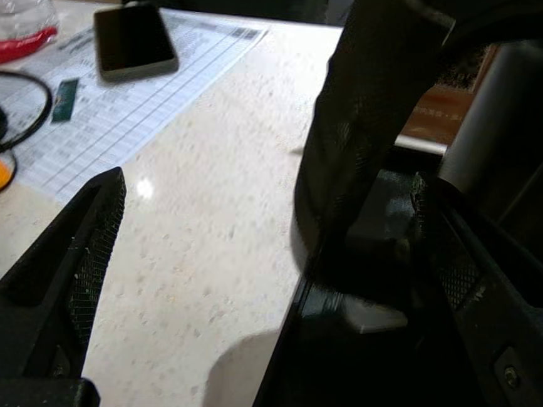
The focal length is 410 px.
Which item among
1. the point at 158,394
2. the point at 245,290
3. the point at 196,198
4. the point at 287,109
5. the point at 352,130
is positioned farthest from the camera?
the point at 287,109

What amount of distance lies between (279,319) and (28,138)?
265 millimetres

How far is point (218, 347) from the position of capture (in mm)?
217

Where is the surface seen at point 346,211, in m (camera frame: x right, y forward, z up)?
(0.023, 0.129, -0.003)

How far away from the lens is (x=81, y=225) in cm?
9.7

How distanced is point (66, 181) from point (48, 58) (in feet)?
0.684

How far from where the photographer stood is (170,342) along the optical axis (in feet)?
0.712

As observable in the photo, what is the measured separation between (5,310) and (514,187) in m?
0.140

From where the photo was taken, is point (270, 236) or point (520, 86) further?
point (270, 236)

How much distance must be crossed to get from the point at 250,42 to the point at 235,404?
37.0 centimetres

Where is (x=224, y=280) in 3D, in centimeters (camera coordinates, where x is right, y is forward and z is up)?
(-2.8, 24.4, -4.7)

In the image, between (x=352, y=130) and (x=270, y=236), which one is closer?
(x=352, y=130)

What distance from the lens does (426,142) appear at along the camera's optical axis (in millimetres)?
317

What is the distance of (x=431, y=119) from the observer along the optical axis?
1.011 ft

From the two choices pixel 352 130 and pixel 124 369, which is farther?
pixel 124 369

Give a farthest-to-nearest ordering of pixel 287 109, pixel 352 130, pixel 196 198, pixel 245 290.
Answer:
pixel 287 109 → pixel 196 198 → pixel 245 290 → pixel 352 130

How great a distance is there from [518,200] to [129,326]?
0.634 feet

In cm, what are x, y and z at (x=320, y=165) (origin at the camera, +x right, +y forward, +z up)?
(1.5, 12.3, 1.1)

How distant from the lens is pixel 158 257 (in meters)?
0.254

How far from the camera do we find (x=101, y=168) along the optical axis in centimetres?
30.6

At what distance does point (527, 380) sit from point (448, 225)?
1.64 inches

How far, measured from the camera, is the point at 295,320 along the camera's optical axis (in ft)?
0.731

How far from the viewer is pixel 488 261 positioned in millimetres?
93
